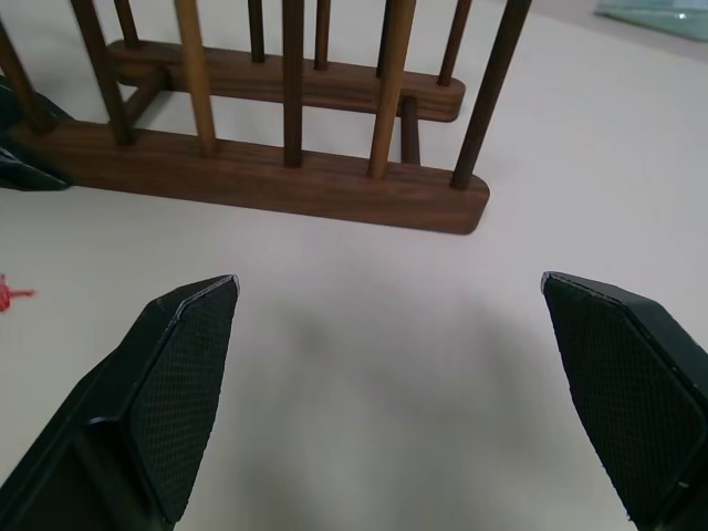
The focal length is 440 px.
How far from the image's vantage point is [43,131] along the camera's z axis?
19.0cm

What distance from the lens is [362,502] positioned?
0.387ft

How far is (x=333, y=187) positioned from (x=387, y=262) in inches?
1.52

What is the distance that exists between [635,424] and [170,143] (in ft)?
0.64

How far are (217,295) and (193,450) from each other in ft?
0.10

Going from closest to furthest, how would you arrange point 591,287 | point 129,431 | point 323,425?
1. point 129,431
2. point 591,287
3. point 323,425

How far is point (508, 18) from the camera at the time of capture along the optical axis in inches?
5.58

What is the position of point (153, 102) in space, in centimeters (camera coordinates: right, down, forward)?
(-11.4, -9.5, 25.3)

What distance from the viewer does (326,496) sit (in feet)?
0.39

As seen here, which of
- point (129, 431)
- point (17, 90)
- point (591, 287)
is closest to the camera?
point (129, 431)

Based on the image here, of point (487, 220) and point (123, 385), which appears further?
point (487, 220)

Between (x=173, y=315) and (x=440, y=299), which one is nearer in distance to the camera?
(x=173, y=315)

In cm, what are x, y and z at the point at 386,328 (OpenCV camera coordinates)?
(1.3, 2.2, 15.6)

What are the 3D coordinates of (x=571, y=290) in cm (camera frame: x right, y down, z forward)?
(4.6, 0.5, 9.1)

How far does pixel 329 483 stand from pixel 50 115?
0.20m

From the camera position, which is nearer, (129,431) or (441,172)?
(129,431)

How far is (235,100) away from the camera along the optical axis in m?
0.26

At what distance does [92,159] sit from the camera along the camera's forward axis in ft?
0.62

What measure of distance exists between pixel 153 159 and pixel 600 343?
17.9cm

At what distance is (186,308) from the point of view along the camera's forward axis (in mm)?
76

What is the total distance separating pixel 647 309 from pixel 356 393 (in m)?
0.09

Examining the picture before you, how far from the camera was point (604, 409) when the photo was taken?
78 millimetres

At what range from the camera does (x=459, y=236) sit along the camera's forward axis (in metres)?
0.19
